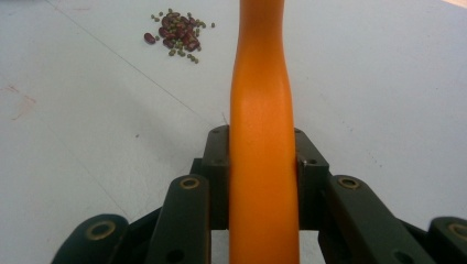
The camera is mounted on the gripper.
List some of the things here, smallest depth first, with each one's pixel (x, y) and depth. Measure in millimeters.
1. dark red bean: [193, 45], 249 mm
2. dark red bean: [149, 37], 255 mm
3. dark red bean: [181, 32], 256 mm

